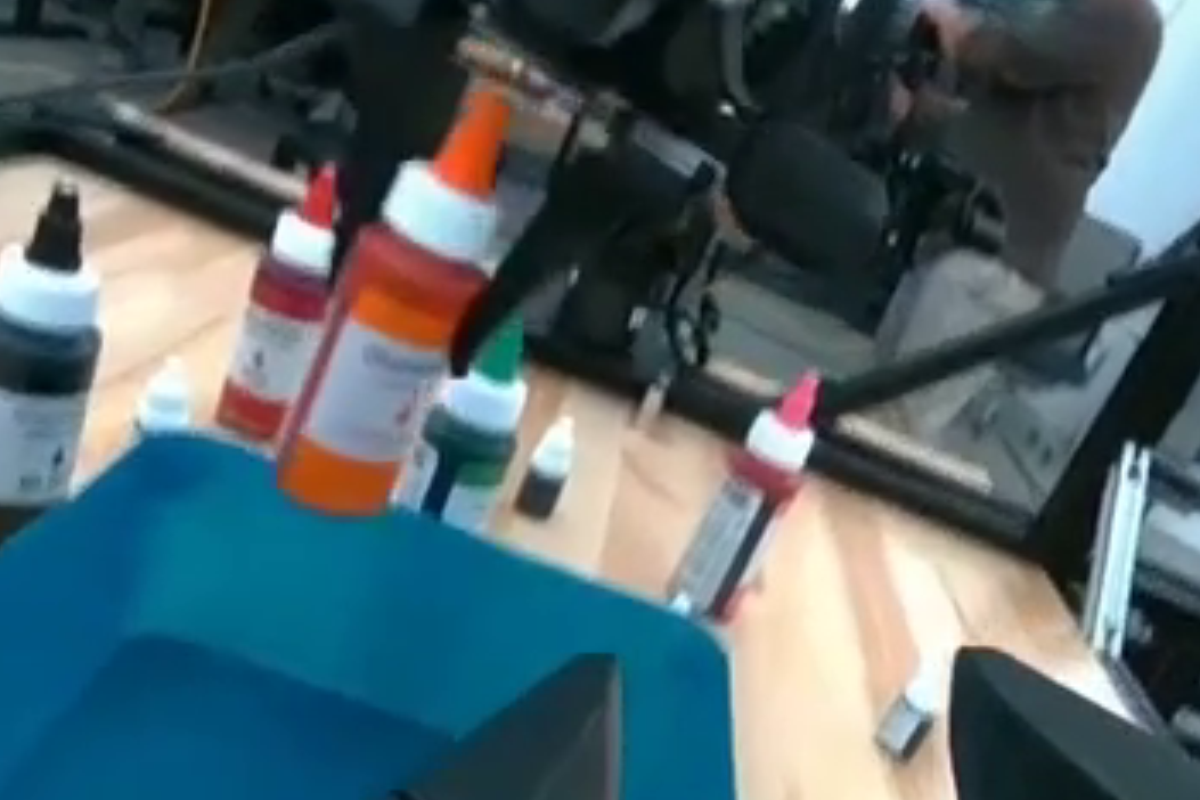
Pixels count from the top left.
Question: Give me the width of the orange-topped bottle seen at [408, 282], please. [cm] Number only.
Answer: 3.0

Question: How far does the orange-topped bottle seen at [408, 282] extend at its longest (cm)? Number only.
Answer: 11.8

Question: Based on this photo, what's the distance between the orange-topped bottle seen at [408, 282] and the red bottle seen at [767, 466] (cm)? Number only.
Answer: 24.1

